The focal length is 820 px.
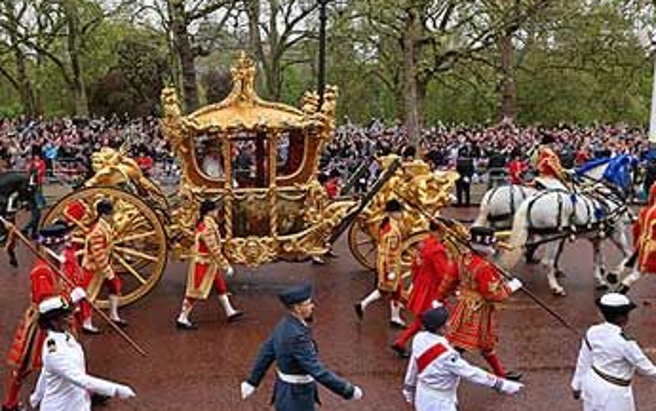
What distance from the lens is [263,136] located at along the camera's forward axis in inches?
411

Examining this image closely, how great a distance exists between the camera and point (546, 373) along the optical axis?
8534mm

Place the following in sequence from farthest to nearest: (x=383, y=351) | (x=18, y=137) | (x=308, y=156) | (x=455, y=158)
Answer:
1. (x=18, y=137)
2. (x=455, y=158)
3. (x=308, y=156)
4. (x=383, y=351)

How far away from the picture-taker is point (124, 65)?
36.3 metres

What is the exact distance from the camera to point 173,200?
37.7 ft

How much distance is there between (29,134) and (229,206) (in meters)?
18.7

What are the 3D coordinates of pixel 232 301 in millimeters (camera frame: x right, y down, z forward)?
(-1278, 1278, 10907)

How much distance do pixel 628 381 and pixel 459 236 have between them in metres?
3.32

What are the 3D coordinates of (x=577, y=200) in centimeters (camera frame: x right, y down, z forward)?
(335, -8, 1183)

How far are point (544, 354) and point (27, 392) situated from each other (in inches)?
210

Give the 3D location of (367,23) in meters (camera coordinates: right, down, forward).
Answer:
(1.38, -6.55, 29.87)

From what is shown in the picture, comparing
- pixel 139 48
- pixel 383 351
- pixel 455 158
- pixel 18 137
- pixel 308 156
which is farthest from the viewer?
pixel 139 48

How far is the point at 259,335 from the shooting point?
948 cm

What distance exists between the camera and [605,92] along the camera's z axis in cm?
3685

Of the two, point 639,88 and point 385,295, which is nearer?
point 385,295

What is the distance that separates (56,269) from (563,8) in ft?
72.6

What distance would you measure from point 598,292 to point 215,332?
5.57m

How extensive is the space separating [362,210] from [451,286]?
3.20 m

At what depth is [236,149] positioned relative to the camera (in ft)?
40.7

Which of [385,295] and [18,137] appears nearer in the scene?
[385,295]

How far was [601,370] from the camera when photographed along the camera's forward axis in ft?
19.3

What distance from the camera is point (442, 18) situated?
94.1 ft

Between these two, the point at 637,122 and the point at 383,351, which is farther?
the point at 637,122
